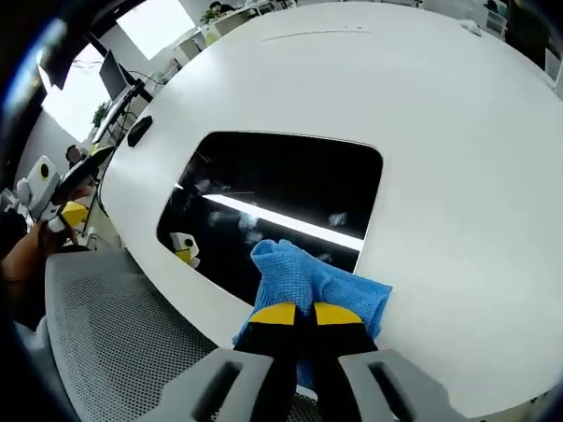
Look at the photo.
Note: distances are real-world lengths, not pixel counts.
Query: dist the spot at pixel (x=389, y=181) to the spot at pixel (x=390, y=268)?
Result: 6.8 cm.
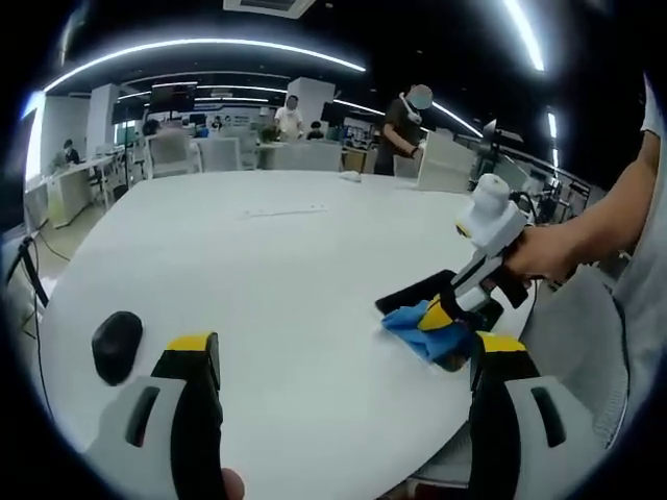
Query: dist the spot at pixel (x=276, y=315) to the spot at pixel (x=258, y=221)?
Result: 36.8 cm.
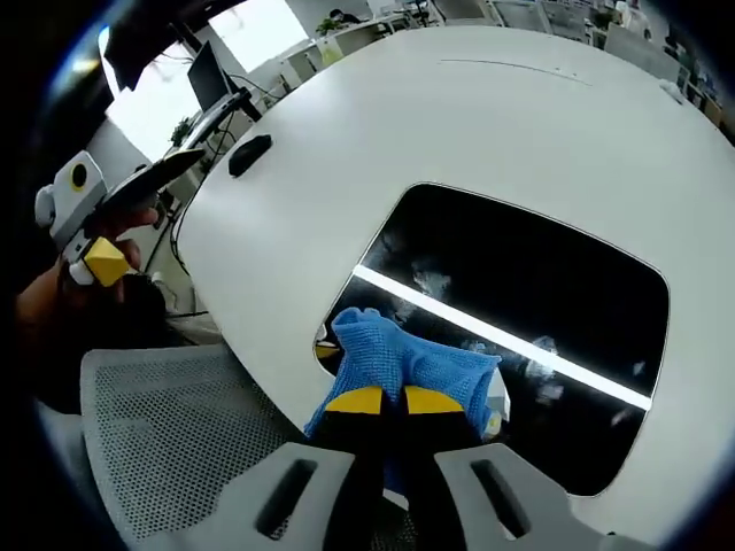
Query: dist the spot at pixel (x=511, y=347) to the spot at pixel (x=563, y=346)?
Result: 3.3 cm.
